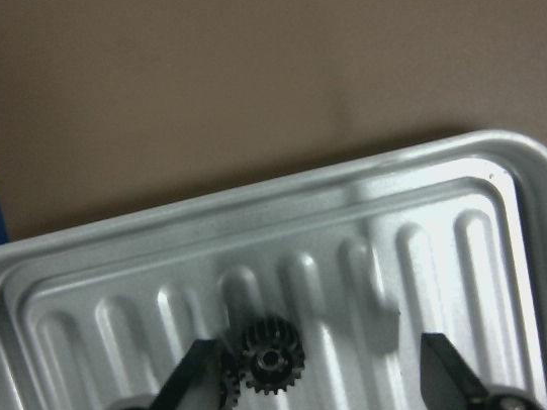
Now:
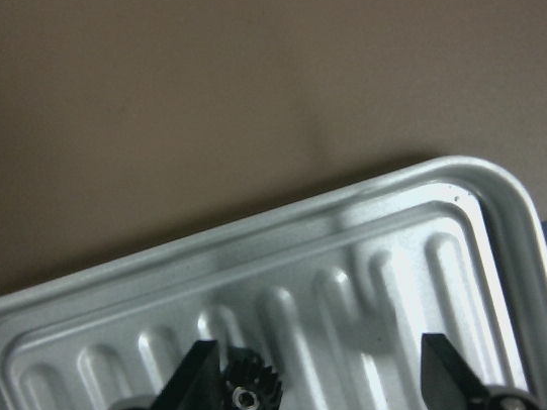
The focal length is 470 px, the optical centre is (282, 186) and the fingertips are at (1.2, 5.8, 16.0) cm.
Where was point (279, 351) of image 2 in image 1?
[299, 315]
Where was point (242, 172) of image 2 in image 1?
[272, 132]
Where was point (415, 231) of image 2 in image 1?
[446, 206]
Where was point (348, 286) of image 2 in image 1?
[372, 257]
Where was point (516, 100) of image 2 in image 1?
out of view
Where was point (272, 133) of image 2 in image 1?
[304, 96]
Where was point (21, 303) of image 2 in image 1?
[41, 249]
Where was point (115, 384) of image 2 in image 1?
[132, 337]
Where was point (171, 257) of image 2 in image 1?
[196, 213]
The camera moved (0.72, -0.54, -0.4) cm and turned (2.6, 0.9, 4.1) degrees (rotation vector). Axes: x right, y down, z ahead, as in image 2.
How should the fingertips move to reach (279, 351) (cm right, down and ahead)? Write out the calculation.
Same point in image 1: (299, 315)
Lens distortion: small
Corrected for the turn = (299, 315) rotated by (-2.6, -0.9, -4.1) degrees = (302, 337)
Disparity in x = 302 - 279 = 23 px
Pixels from centre = 302 - 282 = 20 px
Depth = (focal length * move right - pixels from centre * move ahead) / disparity = (470 * 0.72 - 20 * (-0.4)) / 23 = (338.4 - (-8)) / 23 = 346.4 / 23 = 15.1 cm
Right of the camera = (x - centre x) * depth / focal length = (279 - 282) * 15.1 / 470 = -0.1 cm
Down from the camera = (y - centre y) * depth / focal length = (351 - 186) * 15.1 / 470 = 5.3 cm
Offset = (right, down, depth) - fingertips = (-0.1, 5.3, 15.1) - (1.2, 5.8, 16.0) = (-1.3, -0.5, -0.9) cm
If I closed now, would that point be between the fingertips? yes
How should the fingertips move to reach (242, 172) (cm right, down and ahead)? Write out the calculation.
Same point in image 1: (272, 132)
Lens distortion: small
Corrected for the turn = (272, 132) rotated by (-2.6, -0.9, -4.1) degrees = (262, 155)
Disparity in x = 262 - 242 = 20 px
Pixels from centre = 262 - 282 = -20 px
Depth = (focal length * move right - pixels from centre * move ahead) / disparity = (470 * 0.72 - (-20) * (-0.4)) / 20 = (338.4 - 8) / 20 = 330.4 / 20 = 16.5 cm
Right of the camera = (x - centre x) * depth / focal length = (242 - 282) * 16.5 / 470 = -1.4 cm
Down from the camera = (y - centre y) * depth / focal length = (172 - 186) * 16.5 / 470 = -0.5 cm
Offset = (right, down, depth) - fingertips = (-1.4, -0.5, 16.5) - (1.2, 5.8, 16.0) = (-2.6, -6.3, 0.5) cm
If I closed now, would that point be between the fingertips? no
